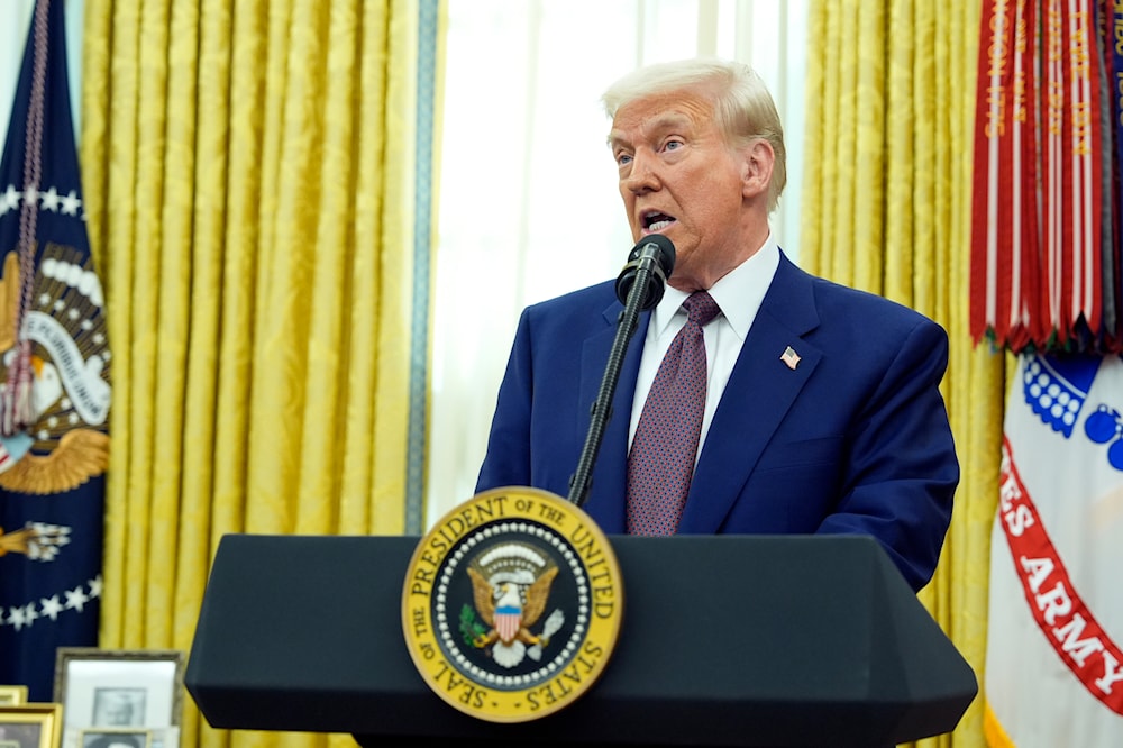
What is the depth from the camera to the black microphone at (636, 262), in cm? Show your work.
Edges: (655, 234), (624, 305)
Physical size across the line of sight: about 8.3 cm
Size in pixels = sqrt((655 - 624)^2 + (305 - 234)^2) = 77 px
Focal length: about 1400 px
Distance = focal length * physical size / size in pixels = 1400 * 8.3 / 77 = 150.9 cm
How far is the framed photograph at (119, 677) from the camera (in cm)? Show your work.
Edges: (54, 689), (182, 689)
Physical size across the line of sight: about 32.8 cm
Size in pixels = 182 - 54 = 128 px
Distance = focal length * physical size / size in pixels = 1400 * 32.8 / 128 = 358.7 cm
